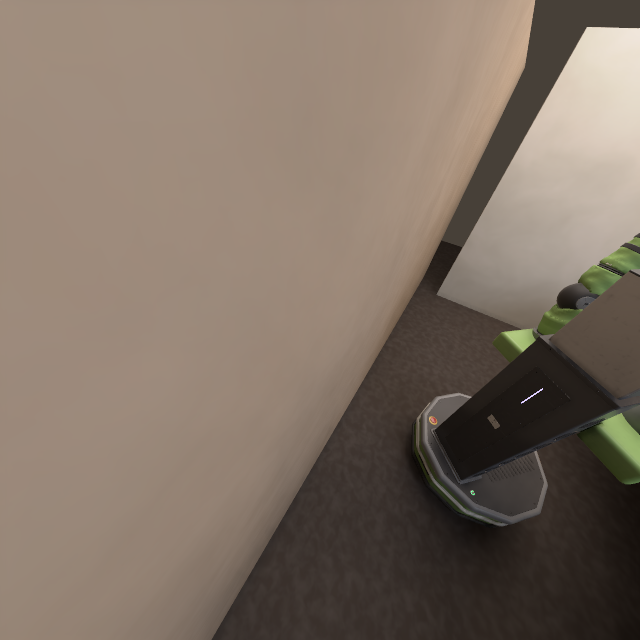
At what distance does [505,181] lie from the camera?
6.189 ft

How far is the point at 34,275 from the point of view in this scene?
3.01 inches

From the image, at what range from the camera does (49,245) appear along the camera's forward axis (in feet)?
0.251

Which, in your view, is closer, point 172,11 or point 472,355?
point 172,11

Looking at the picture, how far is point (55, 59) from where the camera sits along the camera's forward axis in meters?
0.062

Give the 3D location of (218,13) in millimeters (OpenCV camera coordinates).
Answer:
(-37, -113, 87)

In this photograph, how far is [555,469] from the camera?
147.6cm

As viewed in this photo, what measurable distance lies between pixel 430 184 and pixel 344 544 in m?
1.524

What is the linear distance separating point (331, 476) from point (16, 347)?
1529 mm

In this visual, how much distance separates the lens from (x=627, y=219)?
5.450 feet

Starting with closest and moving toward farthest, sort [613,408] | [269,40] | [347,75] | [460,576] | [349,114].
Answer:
[269,40], [347,75], [349,114], [613,408], [460,576]

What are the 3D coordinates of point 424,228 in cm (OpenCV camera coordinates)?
(39.0, -34.2, 88.3)

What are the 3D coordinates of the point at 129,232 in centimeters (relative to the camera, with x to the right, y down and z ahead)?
(-7.5, -3.5, 9.4)

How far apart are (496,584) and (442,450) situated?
23.00 inches

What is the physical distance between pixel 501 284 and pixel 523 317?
418 mm

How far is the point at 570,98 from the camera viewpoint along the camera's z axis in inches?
59.61

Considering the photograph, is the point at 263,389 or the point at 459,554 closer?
the point at 263,389

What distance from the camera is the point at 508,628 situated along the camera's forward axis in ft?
3.277

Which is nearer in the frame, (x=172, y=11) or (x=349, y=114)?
(x=172, y=11)

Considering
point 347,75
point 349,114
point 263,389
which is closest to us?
point 347,75

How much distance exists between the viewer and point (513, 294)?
2292 mm

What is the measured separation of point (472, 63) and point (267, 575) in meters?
1.767

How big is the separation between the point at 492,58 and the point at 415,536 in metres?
1.808
